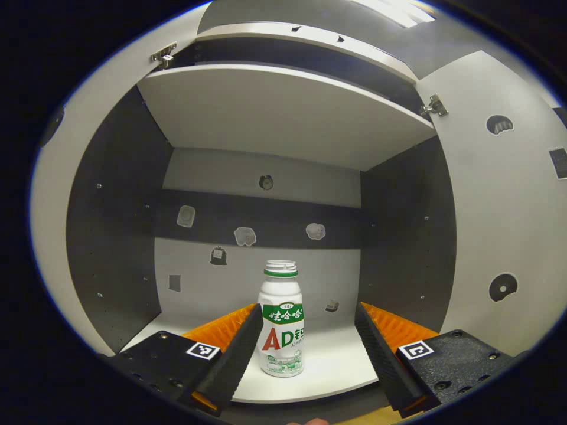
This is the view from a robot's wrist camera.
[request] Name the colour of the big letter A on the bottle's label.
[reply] The big letter A is red.
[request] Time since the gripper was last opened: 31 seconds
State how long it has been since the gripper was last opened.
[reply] It has been 31 seconds since the gripper was last opened.
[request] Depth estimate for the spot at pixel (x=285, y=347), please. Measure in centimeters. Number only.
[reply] 16.3
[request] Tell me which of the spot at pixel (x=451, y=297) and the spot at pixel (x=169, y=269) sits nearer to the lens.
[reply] spot at pixel (x=451, y=297)
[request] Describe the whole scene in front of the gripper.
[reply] A wide-angle view looks into an open cabinet with light and dark grey panels, and several sticker-like patches are stuck on its surfaces. A drink container stands on the bottom surface between two gripper fingers. The doors are open on both sides, and a ceiling light shows at the top.
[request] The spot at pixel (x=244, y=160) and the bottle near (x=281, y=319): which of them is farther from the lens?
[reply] spot at pixel (x=244, y=160)
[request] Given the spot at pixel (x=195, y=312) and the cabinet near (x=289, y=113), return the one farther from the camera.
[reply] spot at pixel (x=195, y=312)
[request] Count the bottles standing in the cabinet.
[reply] One bottle.
